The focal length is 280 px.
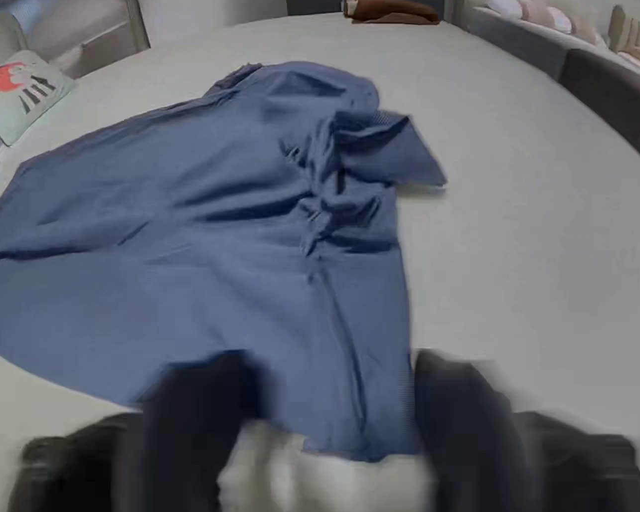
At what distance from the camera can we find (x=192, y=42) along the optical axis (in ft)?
2.30

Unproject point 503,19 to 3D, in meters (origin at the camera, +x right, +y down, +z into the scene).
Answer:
(1.289, -1.643, 1.224)

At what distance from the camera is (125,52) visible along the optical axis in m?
1.56

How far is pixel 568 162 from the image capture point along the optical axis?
19.8 cm

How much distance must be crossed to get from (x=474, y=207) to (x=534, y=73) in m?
0.48

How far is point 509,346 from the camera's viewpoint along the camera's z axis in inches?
4.69

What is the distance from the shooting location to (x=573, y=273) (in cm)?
13.5

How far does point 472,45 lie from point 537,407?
708mm

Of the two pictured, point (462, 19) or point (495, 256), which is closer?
point (495, 256)

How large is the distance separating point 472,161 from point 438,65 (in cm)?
27.7

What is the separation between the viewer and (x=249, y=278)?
0.515ft

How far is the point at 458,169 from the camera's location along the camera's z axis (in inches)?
7.78

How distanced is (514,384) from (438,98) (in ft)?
0.99

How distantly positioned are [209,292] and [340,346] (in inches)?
3.25

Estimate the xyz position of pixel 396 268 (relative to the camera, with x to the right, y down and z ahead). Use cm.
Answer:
(4.2, 0.7, 15.2)

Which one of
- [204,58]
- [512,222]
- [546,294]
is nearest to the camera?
[546,294]

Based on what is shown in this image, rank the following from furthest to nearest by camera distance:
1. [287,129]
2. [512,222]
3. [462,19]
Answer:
[462,19] > [287,129] > [512,222]

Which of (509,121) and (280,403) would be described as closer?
(280,403)

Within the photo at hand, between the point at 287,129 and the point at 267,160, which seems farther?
the point at 287,129

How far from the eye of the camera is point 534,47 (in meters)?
1.04

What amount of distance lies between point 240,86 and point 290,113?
0.10 meters

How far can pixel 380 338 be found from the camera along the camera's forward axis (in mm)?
123

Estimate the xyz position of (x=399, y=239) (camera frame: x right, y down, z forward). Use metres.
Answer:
(0.047, -0.010, 0.164)
